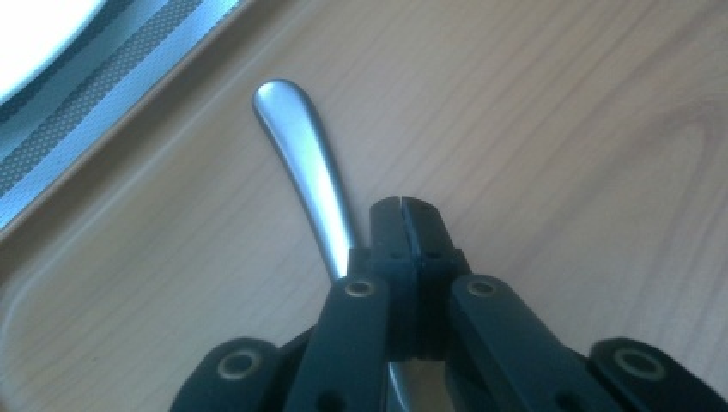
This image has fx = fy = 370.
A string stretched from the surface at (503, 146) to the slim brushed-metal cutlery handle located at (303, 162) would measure 7 centimetres.
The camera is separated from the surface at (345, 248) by 10 centimetres.
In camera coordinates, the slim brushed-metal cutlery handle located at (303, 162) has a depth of 12 centimetres.
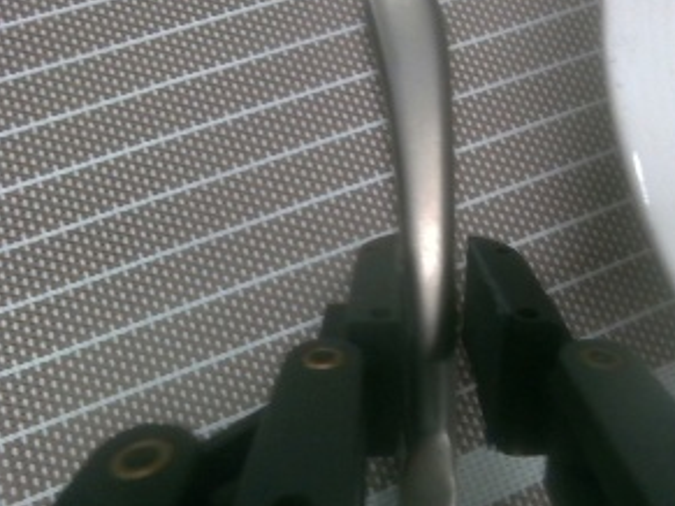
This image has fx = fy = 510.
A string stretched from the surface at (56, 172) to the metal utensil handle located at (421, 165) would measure 8 centimetres.
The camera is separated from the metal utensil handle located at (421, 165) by 10 centimetres.
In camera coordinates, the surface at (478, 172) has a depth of 11 centimetres.
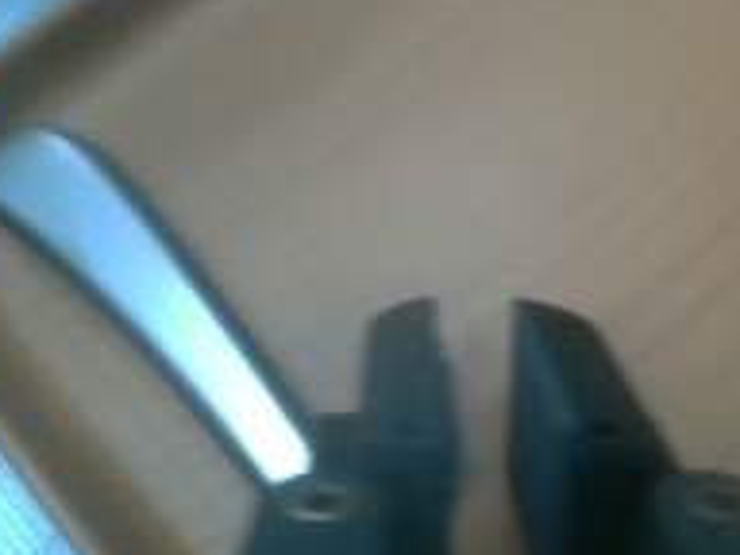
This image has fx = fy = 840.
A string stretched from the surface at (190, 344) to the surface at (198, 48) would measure 5 centimetres.
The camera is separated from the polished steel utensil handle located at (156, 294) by 12 centimetres.
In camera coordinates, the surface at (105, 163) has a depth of 13 centimetres.
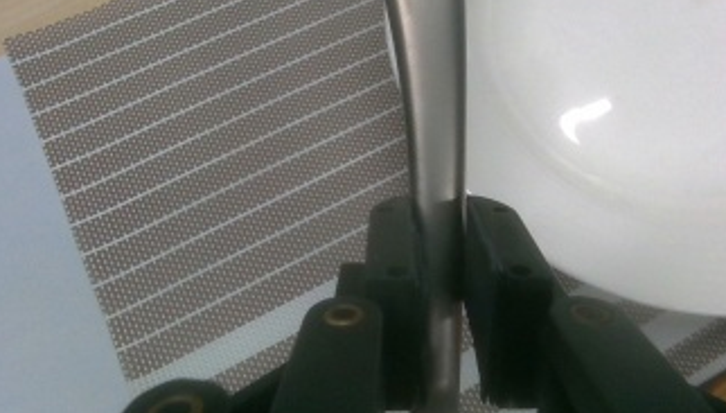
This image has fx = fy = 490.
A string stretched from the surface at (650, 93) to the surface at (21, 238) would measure 25 centimetres.
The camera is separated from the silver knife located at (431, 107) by 9 centimetres.
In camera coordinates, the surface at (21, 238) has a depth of 19 centimetres.
